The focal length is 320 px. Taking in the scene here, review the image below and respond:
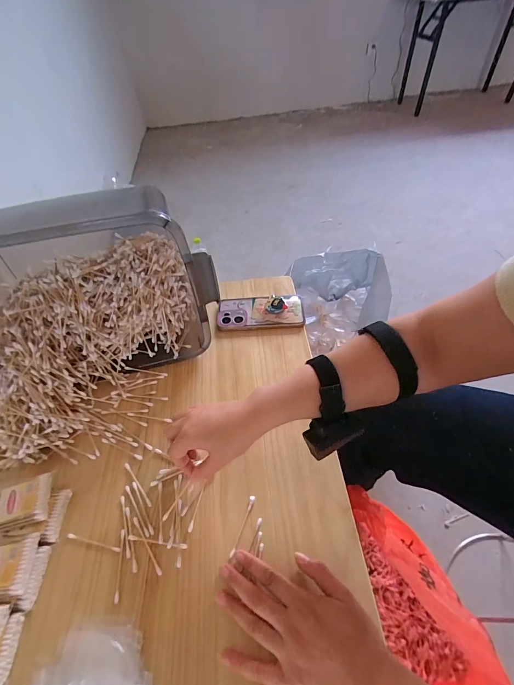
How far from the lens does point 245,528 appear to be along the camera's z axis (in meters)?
0.386

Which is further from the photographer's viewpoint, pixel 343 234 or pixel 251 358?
pixel 343 234

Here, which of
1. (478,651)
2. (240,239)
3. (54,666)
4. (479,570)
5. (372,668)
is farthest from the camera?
(240,239)

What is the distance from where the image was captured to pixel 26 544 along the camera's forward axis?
36.5 centimetres

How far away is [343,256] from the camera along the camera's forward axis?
3.909 feet

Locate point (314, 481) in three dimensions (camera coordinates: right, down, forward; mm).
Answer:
(75, 183, 422)

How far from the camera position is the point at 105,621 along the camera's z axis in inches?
13.10

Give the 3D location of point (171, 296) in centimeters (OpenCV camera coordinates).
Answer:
(-14.1, -7.6, 53.0)

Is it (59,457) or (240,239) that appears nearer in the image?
(59,457)

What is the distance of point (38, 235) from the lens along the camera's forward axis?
0.372 m

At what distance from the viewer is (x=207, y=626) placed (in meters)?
0.336

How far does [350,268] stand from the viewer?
1.232 m

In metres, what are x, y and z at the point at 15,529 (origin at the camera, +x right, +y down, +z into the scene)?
(-0.290, 0.224, 0.385)

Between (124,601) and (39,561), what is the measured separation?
111 mm

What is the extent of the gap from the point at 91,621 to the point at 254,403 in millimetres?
279

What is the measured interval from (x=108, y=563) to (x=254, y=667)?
7.51 inches

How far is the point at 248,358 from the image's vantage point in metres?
0.553

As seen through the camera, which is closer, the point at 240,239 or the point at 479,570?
the point at 479,570

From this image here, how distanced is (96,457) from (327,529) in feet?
1.067

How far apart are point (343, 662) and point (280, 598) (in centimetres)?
7.1

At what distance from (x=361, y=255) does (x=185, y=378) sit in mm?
855

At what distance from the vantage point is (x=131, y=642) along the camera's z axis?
316mm

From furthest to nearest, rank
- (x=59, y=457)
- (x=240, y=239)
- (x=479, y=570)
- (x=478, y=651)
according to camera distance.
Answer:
1. (x=240, y=239)
2. (x=479, y=570)
3. (x=478, y=651)
4. (x=59, y=457)
